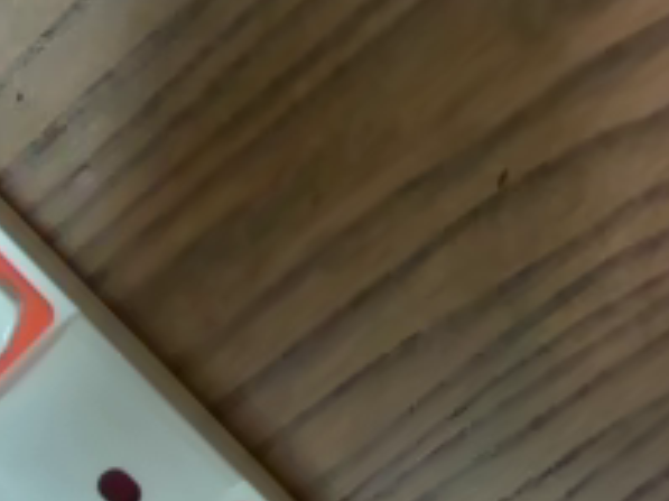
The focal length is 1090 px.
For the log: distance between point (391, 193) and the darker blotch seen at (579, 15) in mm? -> 39 millimetres
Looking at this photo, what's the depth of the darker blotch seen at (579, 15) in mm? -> 177 millimetres
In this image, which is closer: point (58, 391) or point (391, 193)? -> Point (58, 391)
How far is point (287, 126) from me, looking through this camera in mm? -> 172 millimetres
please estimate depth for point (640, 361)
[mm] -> 189 millimetres
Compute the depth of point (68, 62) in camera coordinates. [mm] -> 164 millimetres
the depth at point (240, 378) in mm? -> 177 millimetres
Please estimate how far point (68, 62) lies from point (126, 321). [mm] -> 42 millimetres
